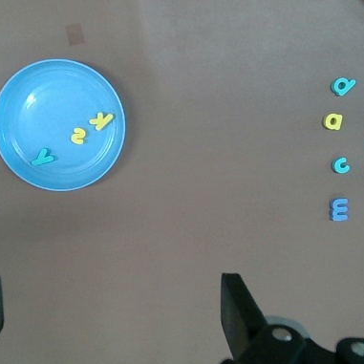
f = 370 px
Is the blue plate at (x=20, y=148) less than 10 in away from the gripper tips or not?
no
